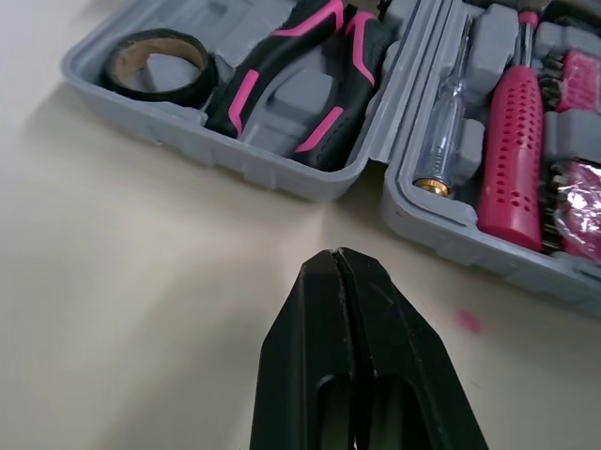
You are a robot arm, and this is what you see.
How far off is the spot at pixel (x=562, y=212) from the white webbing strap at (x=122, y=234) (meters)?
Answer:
I don't see the white webbing strap anywhere in the frame.
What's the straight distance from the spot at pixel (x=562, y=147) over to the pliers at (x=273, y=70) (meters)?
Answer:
Just about 0.119 meters.
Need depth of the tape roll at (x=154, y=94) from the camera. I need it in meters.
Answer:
0.131 meters.
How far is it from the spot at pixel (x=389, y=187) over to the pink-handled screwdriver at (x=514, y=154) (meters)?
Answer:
It comes to 0.055 meters.
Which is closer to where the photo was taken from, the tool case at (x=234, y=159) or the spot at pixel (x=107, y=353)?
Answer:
Going with the spot at pixel (x=107, y=353).
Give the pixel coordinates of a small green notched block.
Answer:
This image doesn't seem to have a small green notched block in it.
